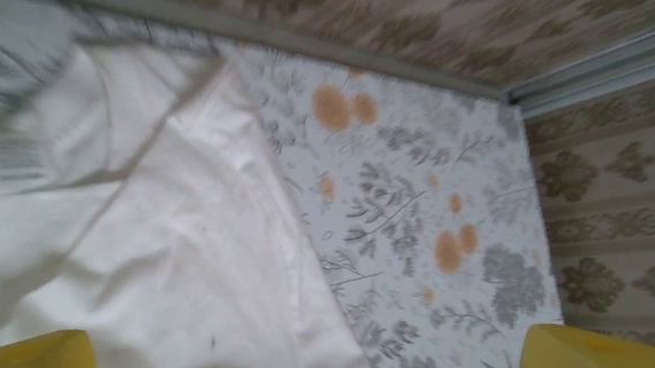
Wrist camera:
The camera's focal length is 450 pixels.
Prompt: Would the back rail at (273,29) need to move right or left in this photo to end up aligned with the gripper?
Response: Right

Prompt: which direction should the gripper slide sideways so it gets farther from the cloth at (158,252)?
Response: Right

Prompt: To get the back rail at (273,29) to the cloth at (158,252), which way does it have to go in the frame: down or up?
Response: Down

